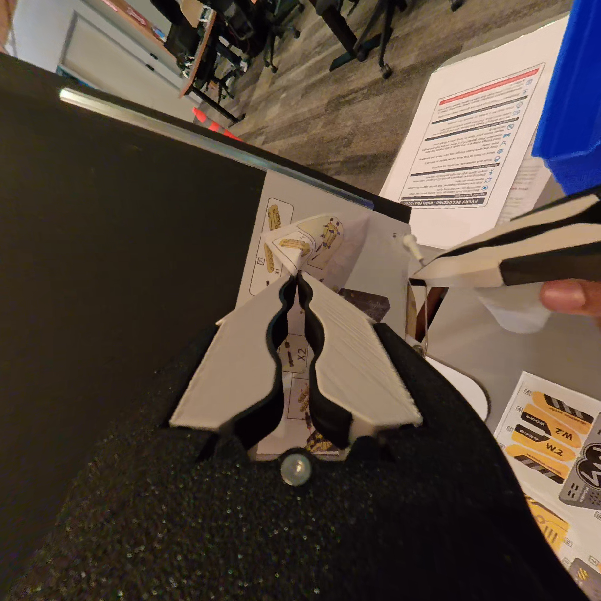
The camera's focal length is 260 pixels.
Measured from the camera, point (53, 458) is 4.9 inches away.
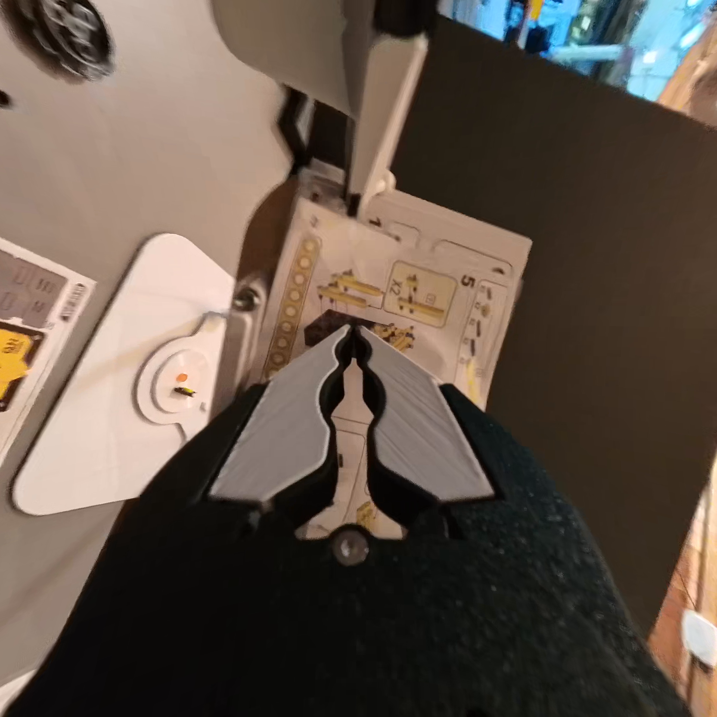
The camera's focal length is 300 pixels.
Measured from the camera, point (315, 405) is 3.5 inches away.
